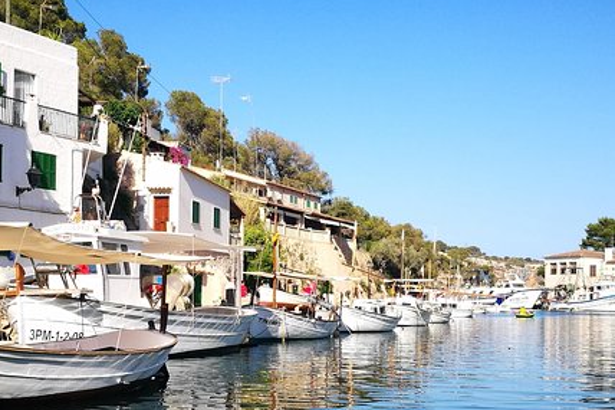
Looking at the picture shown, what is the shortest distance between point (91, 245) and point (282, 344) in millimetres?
16256

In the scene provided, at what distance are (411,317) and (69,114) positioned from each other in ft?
120

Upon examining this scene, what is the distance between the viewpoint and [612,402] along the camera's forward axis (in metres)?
21.1

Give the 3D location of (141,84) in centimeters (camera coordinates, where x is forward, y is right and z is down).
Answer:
(7083, -1314, -955)

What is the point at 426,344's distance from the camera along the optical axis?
44341 millimetres

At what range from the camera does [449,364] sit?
3166 centimetres

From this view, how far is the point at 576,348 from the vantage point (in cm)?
4157

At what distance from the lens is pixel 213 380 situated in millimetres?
24190

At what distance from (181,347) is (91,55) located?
33719 mm

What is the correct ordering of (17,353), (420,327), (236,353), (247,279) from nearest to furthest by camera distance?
(17,353) < (236,353) < (247,279) < (420,327)

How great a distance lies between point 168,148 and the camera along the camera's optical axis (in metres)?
53.0

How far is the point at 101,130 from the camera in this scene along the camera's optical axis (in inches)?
1569

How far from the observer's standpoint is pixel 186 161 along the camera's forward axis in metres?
55.0

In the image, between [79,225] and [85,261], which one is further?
[79,225]

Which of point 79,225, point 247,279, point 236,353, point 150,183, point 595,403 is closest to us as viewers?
point 595,403

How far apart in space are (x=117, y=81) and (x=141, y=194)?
22.9 m

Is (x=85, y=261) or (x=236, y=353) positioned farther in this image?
(x=236, y=353)

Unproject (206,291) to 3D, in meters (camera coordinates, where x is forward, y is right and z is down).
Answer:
(47.22, -5.34, 4.54)

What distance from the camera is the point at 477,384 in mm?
24635

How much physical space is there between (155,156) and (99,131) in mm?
6870

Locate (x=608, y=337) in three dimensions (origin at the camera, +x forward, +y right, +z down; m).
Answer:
(52.25, 17.34, 7.62)

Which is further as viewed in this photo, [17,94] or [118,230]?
[17,94]

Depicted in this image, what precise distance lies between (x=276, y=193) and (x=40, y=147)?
141 ft
